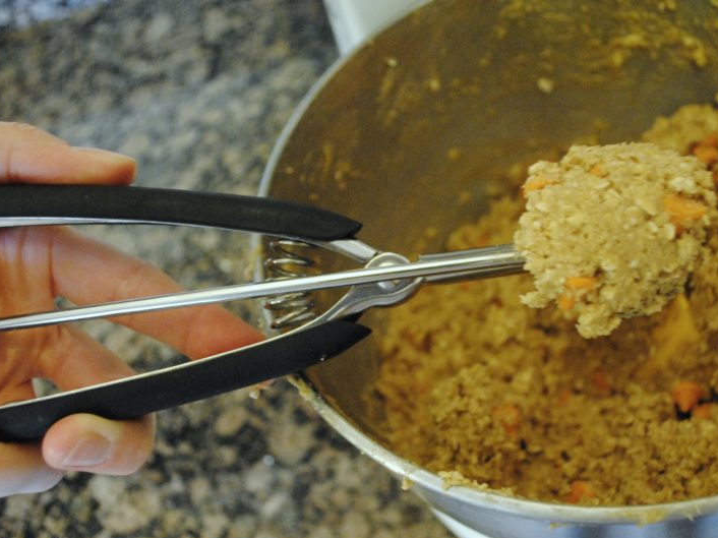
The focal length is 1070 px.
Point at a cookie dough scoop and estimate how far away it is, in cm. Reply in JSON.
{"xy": [611, 230], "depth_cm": 28.4}
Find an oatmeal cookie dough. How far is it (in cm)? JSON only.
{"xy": [639, 376], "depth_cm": 35.6}
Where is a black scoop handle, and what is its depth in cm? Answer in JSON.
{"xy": [131, 210], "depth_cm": 28.1}
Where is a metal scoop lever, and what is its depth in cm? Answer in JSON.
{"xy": [281, 286], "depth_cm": 27.4}
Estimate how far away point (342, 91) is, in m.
0.33
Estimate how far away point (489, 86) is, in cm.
38.0
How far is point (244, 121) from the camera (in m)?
0.44
